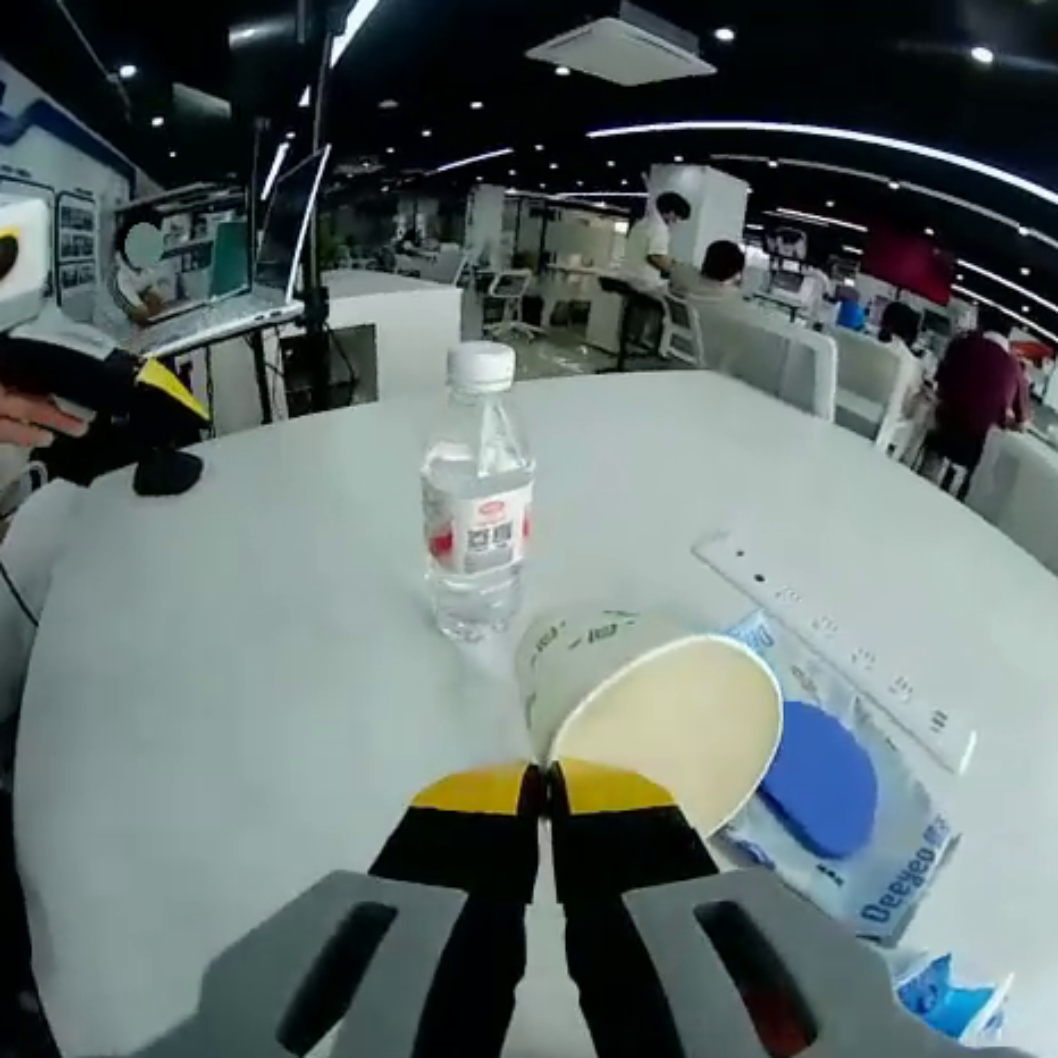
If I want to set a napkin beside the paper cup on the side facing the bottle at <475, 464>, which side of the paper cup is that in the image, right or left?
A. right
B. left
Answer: B. left
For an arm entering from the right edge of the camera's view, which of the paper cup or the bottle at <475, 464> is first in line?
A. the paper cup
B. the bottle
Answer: A. the paper cup
